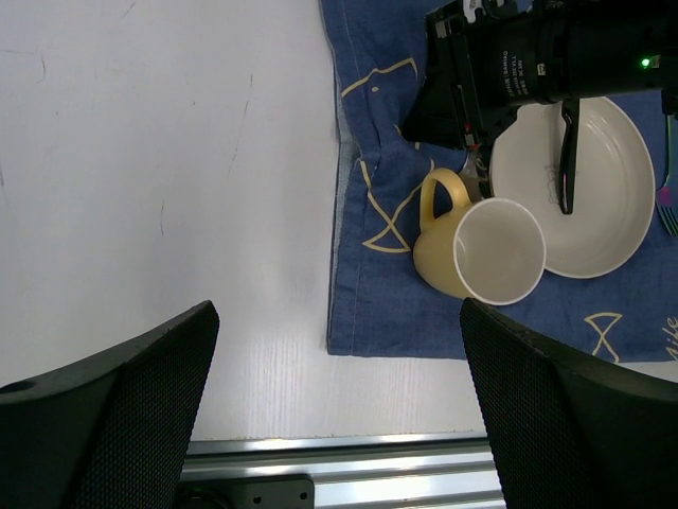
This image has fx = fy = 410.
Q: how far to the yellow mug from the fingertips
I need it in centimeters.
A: Close to 24.9 centimetres.
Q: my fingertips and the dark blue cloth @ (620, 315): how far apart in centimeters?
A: 41.9 centimetres in a straight line.
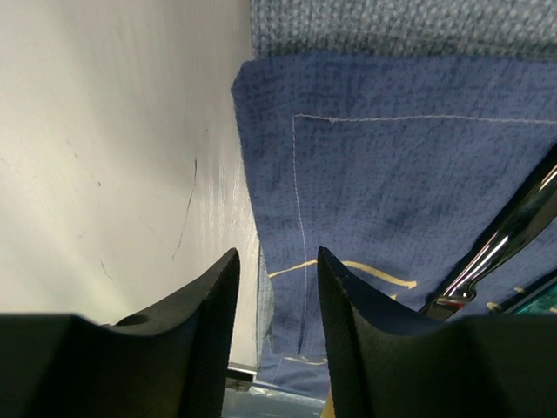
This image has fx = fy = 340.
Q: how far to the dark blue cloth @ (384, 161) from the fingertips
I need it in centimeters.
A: Close to 5.9 centimetres.
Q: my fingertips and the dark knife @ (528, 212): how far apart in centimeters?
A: 10.1 centimetres in a straight line.
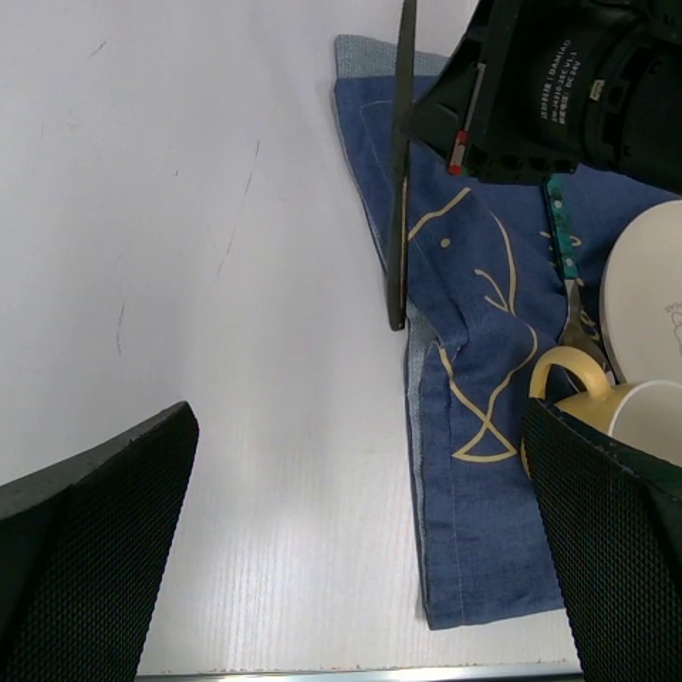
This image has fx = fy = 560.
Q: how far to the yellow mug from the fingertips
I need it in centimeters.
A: Close to 24.1 centimetres.
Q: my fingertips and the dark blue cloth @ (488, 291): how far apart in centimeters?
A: 21.9 centimetres in a straight line.
